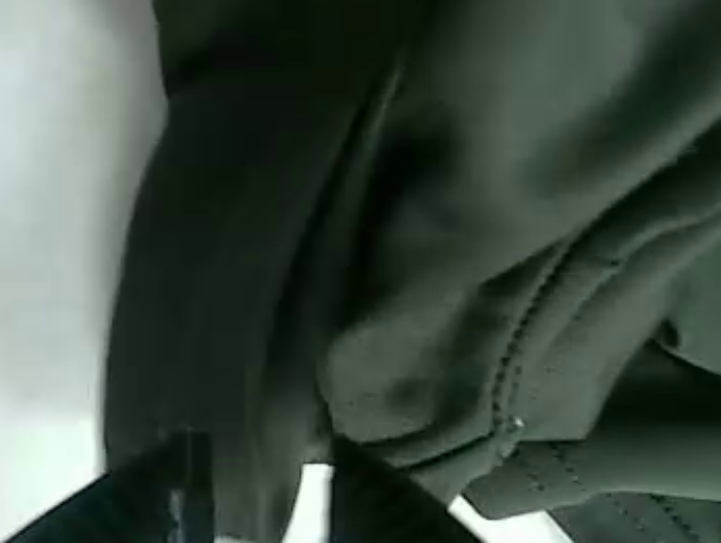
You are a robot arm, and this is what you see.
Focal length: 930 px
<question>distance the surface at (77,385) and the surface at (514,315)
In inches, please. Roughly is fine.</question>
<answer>3 in</answer>
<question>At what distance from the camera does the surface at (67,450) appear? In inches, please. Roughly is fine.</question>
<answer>7 in</answer>
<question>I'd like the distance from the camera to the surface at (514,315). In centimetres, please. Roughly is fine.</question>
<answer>16 cm</answer>
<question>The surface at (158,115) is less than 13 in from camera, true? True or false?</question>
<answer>True</answer>
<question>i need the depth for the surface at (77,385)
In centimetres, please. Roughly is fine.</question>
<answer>18 cm</answer>
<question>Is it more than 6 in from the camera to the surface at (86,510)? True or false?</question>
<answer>False</answer>
